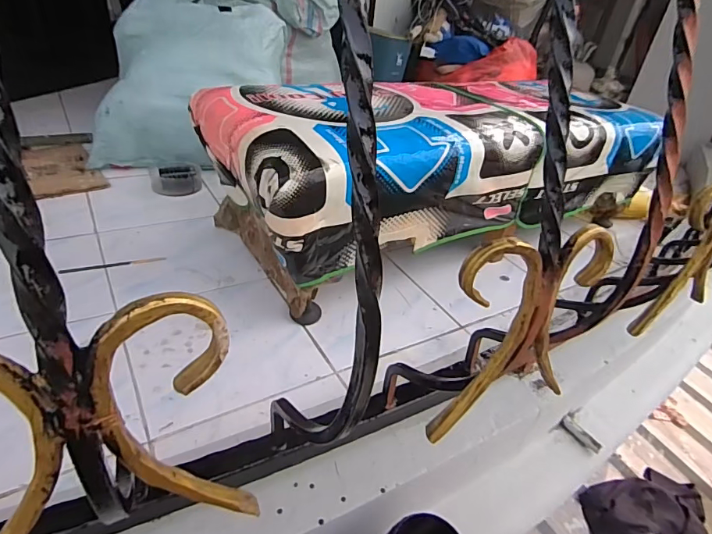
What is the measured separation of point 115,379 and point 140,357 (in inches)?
1.87

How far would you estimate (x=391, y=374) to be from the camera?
476 mm

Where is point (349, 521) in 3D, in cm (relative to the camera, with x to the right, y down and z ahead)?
(-0.8, 30.7, 53.0)

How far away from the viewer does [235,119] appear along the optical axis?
2.495 ft

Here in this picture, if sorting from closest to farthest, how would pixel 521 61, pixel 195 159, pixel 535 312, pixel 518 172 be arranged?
pixel 535 312
pixel 518 172
pixel 195 159
pixel 521 61

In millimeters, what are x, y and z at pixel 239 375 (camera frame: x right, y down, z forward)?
(-194, 180, 732)

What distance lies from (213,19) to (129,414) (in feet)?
3.351

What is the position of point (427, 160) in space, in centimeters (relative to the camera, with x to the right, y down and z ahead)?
(12.4, -18.5, 76.3)

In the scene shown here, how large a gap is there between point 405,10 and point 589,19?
110.3cm

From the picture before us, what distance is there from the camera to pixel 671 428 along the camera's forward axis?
6.776 ft

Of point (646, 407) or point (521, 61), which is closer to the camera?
point (646, 407)

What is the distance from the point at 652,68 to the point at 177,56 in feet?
6.849

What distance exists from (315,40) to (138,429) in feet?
4.683

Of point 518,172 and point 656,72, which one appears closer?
point 518,172

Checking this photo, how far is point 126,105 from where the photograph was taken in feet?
3.807

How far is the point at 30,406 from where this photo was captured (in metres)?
0.161

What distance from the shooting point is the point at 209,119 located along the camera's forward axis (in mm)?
862

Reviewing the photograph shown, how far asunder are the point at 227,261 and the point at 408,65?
135.8cm

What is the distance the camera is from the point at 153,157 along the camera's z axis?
4.110 ft

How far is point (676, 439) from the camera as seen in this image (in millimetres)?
2023

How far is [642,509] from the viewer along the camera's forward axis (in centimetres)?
170.1

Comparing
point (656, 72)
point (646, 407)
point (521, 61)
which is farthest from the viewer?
point (656, 72)

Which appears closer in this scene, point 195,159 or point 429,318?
point 429,318
